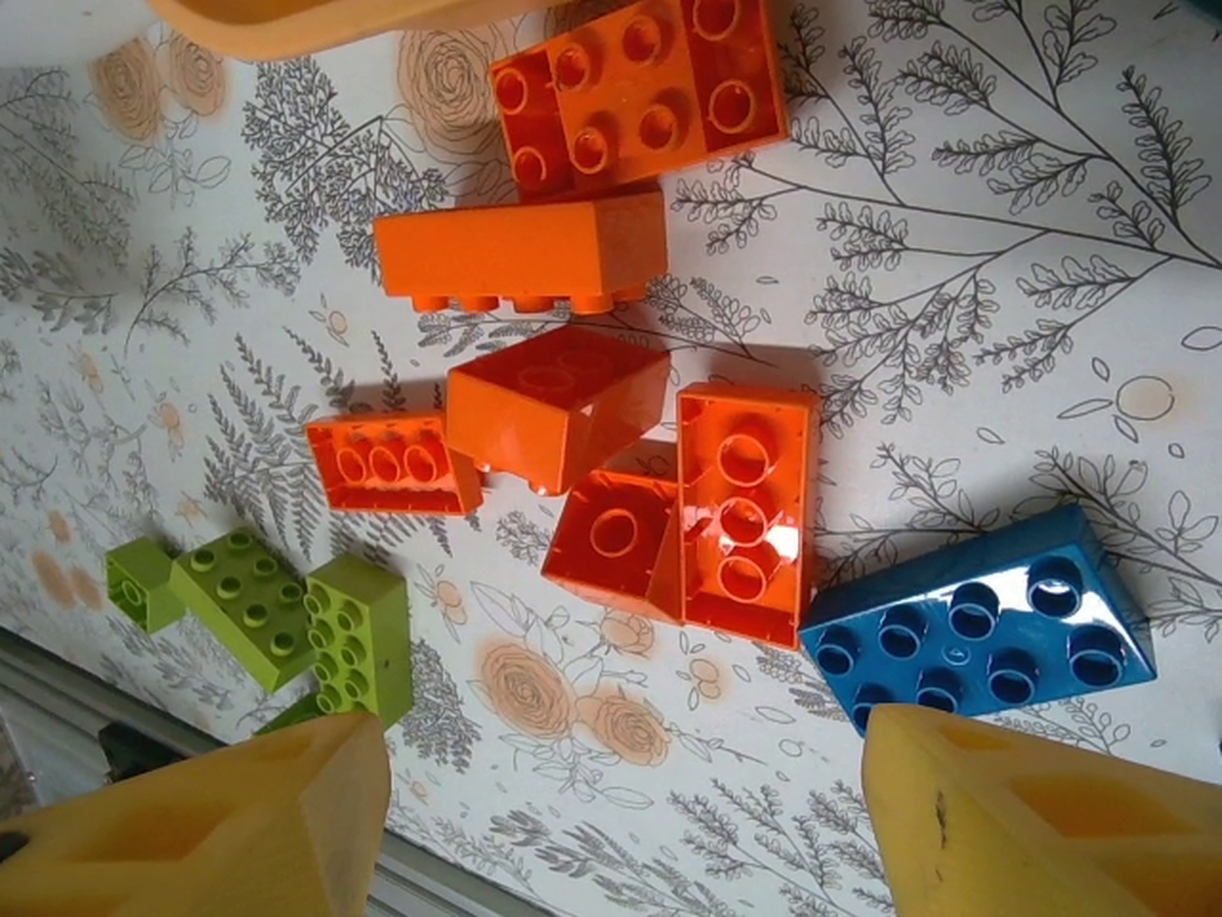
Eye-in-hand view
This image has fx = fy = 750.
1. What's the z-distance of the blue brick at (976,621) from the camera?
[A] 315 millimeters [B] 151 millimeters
B
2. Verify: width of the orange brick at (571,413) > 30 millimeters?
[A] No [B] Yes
B
